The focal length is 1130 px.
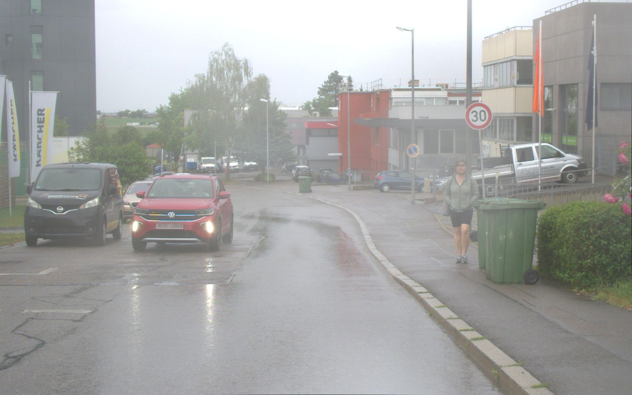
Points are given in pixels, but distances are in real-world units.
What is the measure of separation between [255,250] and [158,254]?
237 centimetres

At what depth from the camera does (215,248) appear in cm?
2284

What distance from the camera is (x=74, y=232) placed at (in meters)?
24.0

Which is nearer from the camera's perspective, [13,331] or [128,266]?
[13,331]

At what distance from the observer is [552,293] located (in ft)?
43.8

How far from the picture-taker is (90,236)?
24.2 metres

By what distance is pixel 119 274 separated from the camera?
685 inches

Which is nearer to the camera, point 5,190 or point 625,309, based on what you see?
point 625,309

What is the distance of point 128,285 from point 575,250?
613 cm

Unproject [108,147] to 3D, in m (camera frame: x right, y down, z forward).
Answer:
(-8.52, -1.87, 46.82)

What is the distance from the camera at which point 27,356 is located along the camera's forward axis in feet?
31.0

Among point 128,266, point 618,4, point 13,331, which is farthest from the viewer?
point 618,4

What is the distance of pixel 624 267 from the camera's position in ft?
43.6

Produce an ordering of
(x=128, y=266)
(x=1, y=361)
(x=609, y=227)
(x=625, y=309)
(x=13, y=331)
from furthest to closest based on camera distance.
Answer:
(x=128, y=266), (x=609, y=227), (x=625, y=309), (x=13, y=331), (x=1, y=361)

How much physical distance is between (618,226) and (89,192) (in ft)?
45.6

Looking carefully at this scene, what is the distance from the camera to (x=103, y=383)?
8.19 m

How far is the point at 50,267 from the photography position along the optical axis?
18267 mm

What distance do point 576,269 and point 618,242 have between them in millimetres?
926

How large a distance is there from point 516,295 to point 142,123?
45.7 m

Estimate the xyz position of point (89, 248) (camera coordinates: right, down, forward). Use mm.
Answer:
(-4544, 1112, 22860)

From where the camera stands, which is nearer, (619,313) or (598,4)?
(619,313)

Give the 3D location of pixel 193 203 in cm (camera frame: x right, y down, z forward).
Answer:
(-247, 21, 2306)

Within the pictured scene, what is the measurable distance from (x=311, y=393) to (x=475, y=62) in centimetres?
1761
